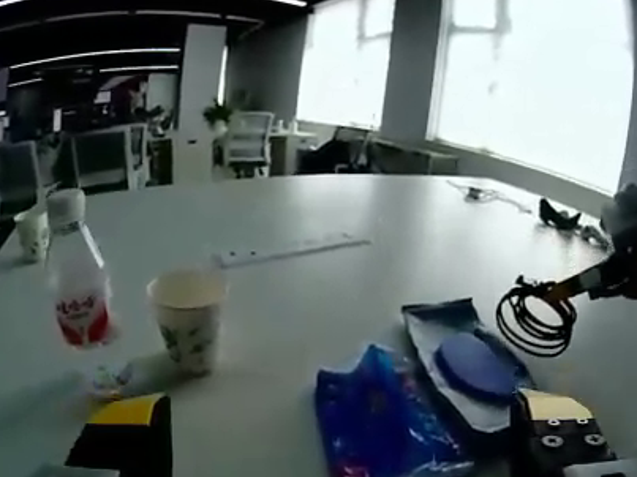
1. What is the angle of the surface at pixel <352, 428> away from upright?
82°
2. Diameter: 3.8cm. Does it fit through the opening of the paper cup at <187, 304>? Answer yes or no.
yes
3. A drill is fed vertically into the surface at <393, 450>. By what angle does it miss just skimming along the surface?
48°
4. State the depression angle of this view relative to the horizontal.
21°
